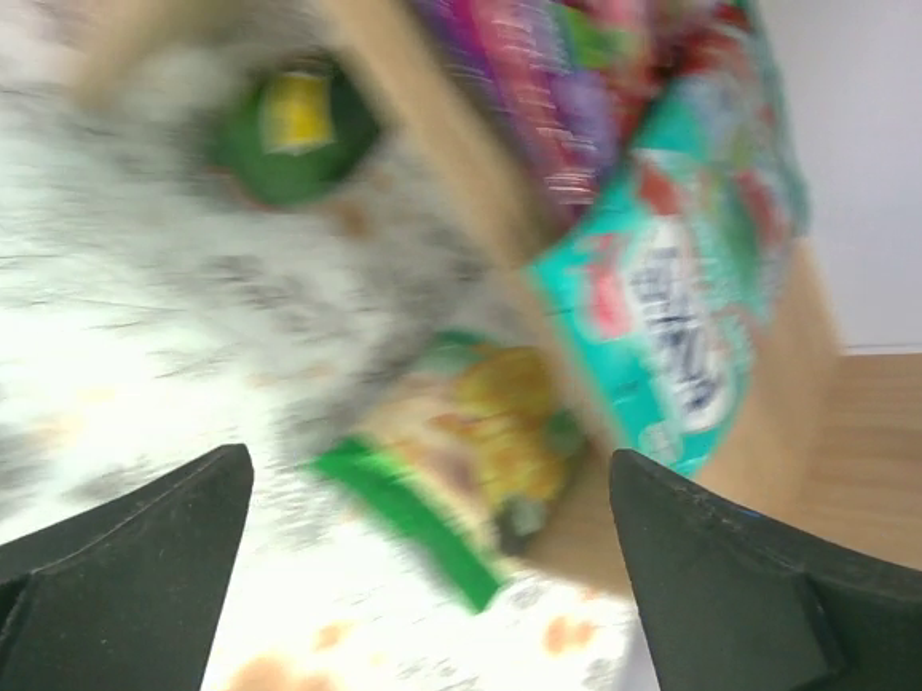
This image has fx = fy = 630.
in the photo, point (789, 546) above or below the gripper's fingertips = Below.
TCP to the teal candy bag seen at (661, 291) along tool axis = 8.7cm.
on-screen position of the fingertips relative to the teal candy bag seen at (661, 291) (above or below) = Below.
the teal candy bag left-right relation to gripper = Right.
